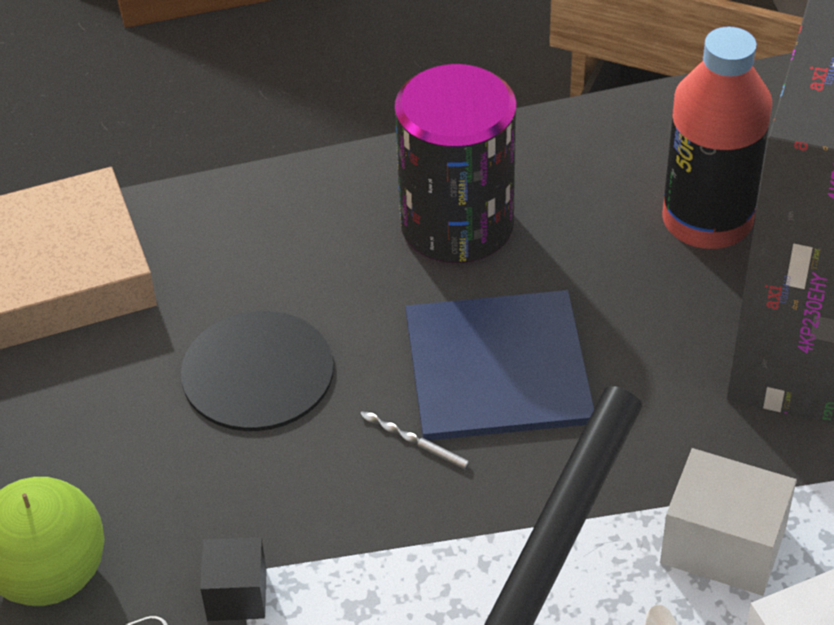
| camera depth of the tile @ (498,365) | 1100 millimetres |
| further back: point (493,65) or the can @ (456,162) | point (493,65) |
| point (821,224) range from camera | 958 millimetres |
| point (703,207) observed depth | 1143 millimetres |
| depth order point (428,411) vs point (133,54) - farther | point (133,54) |
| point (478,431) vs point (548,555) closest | point (548,555) |
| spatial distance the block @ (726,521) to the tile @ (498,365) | 191 millimetres |
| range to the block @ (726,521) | 971 millimetres |
